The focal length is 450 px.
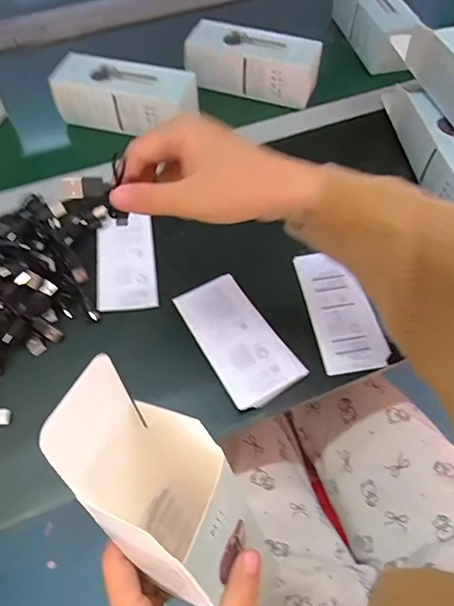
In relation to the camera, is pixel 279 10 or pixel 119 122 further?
pixel 279 10

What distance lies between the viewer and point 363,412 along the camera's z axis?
51.3cm

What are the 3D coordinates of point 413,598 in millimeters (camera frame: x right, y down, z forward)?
(150, 238, 362)

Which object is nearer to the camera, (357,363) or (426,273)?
(426,273)

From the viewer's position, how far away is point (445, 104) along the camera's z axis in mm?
462

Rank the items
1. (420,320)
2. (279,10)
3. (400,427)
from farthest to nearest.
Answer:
(279,10)
(400,427)
(420,320)

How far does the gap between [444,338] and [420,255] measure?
7.0 cm

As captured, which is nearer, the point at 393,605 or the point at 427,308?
the point at 427,308

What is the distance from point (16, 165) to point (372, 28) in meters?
0.51

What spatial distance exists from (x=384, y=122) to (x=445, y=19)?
418mm

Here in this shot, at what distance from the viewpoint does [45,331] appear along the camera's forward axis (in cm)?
40.7

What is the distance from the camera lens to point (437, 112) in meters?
0.47

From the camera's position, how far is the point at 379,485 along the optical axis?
491 millimetres

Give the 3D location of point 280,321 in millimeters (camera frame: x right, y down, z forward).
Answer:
(50, 17, 421)

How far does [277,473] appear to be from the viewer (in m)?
0.49

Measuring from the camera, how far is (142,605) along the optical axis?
257mm

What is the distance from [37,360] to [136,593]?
0.22m

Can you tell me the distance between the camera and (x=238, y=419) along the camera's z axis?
379 millimetres

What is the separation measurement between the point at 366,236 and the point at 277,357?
0.14 metres

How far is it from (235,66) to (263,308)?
33.2 cm

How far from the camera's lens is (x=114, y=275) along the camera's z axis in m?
0.45

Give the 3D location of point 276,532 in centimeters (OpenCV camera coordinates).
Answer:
(5.0, 23.0, 45.2)

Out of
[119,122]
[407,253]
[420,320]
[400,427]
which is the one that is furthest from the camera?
[119,122]
